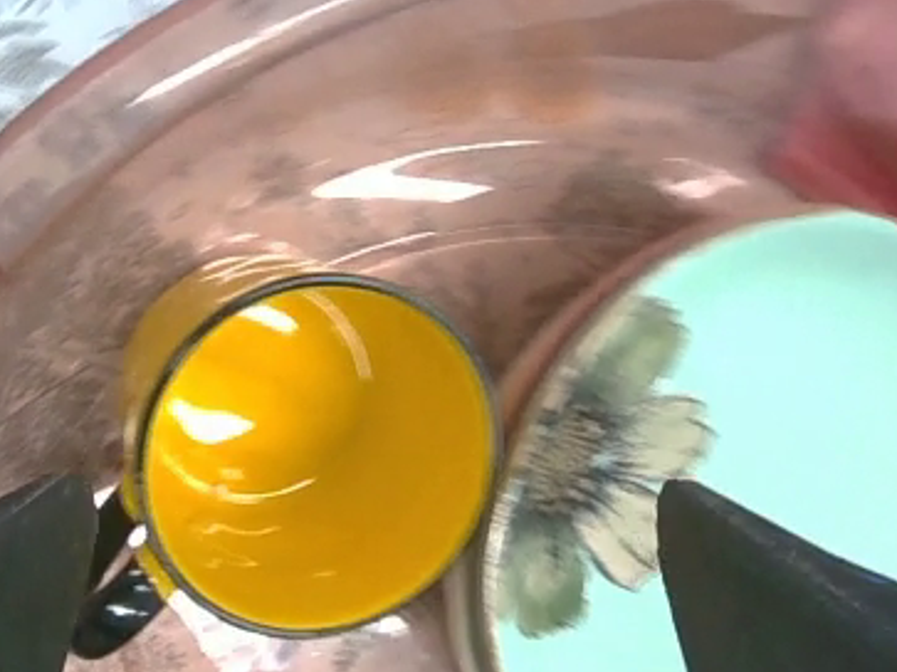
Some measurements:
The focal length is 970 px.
Operator: Should the camera pan right to bring the mint-green plate seen at (814, 364) to the centre of the shot?
[1] no
[2] yes
Robot: [2] yes
Operator: Is it false that the mint-green plate seen at (814, 364) sits left of the photo's centre?
[1] no
[2] yes
Robot: [2] yes
Operator: Relative to the yellow mug, is the camera's pointing error a leftward one?
[1] no
[2] yes
Robot: [1] no
Operator: Using clock directions with 12 straight ahead, is the yellow mug nearer 9 o'clock or 3 o'clock for someone behind the camera facing the same way?
[1] 9 o'clock
[2] 3 o'clock
Robot: [1] 9 o'clock
